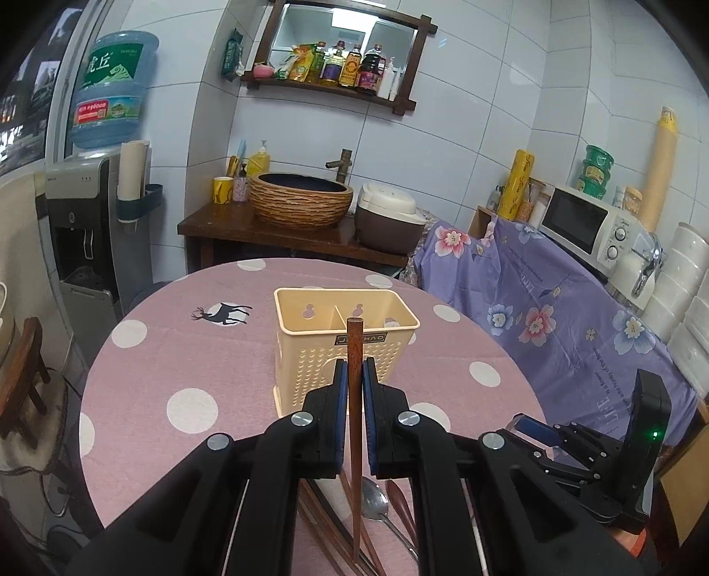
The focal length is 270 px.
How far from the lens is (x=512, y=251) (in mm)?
1029

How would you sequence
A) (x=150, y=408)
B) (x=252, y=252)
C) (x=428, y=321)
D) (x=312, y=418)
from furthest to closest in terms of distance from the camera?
(x=252, y=252)
(x=428, y=321)
(x=150, y=408)
(x=312, y=418)

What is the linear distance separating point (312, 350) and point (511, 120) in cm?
153.9

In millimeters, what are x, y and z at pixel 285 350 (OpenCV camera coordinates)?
(-64, 48, 239)

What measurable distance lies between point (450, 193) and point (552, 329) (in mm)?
850

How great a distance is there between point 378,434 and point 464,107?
1.447m

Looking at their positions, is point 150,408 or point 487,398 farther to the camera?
point 487,398

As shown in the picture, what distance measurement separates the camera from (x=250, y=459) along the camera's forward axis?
67 mm

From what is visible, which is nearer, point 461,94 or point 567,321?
point 567,321

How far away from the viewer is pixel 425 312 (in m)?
0.616

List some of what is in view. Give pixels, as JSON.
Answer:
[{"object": "cream utensil holder", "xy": [340, 337]}]

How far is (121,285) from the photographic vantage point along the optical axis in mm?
652

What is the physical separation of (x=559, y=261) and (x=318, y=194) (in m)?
0.873

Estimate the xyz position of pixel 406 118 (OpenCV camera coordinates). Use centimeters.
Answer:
(23.5, -82.3, 104.1)

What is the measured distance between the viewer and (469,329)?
59.9 cm

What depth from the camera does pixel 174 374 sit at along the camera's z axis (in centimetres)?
30.9

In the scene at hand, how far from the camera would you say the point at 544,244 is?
33.66 inches

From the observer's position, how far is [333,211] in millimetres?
878
